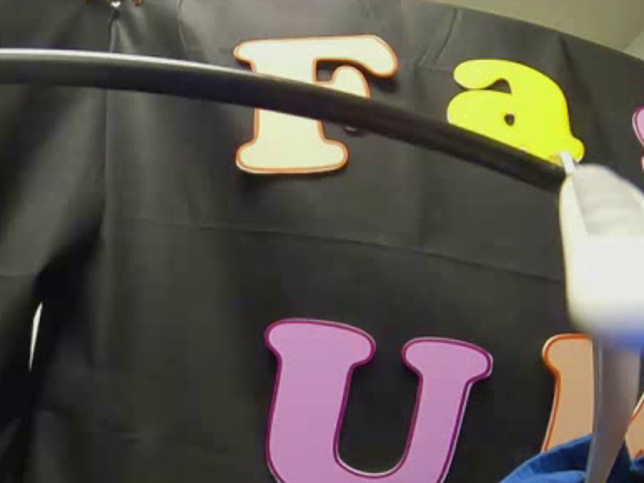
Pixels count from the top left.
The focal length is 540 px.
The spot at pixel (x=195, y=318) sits 74 centimetres from the camera.
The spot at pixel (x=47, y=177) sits 73 centimetres from the camera.
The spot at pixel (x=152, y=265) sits 78 centimetres from the camera.
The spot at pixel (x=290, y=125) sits 84 centimetres from the camera.
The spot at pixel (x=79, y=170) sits 79 centimetres from the camera.
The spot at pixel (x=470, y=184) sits 78 centimetres from the camera.
